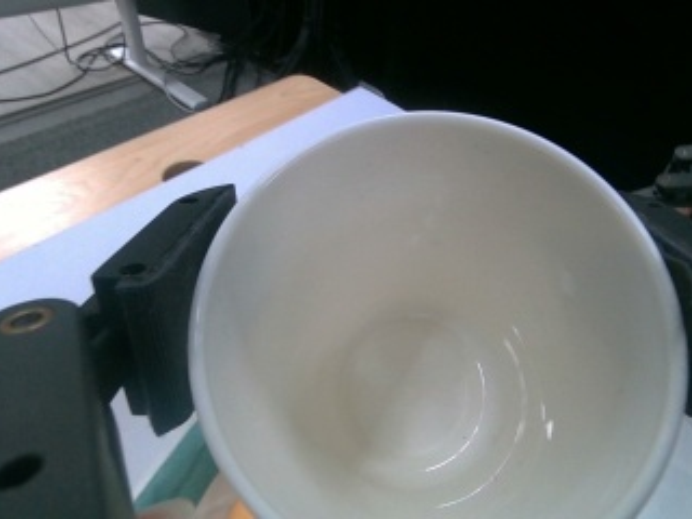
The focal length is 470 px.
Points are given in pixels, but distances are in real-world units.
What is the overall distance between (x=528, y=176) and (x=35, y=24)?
243.5 cm

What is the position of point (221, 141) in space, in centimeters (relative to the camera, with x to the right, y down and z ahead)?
(-13.3, -12.8, 51.9)

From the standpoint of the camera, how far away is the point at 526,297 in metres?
0.100

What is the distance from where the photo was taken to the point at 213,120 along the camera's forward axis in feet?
1.792

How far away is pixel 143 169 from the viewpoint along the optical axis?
475 millimetres

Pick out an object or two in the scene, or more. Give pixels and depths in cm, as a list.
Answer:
- cup (433,325): 12.0 cm

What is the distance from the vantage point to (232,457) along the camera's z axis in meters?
0.075

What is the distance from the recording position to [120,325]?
0.077m

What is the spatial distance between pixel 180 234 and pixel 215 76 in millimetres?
1985

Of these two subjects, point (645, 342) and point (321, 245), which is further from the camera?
point (321, 245)

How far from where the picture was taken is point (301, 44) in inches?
59.11

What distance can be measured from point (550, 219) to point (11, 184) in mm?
1574

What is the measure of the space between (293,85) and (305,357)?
22.71 inches

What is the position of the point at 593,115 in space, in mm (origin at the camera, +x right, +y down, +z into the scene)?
(555, -323, 1006)

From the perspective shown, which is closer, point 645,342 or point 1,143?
point 645,342

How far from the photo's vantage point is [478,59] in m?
1.161

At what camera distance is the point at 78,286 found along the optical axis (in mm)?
349

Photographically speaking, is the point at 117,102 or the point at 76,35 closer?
the point at 117,102
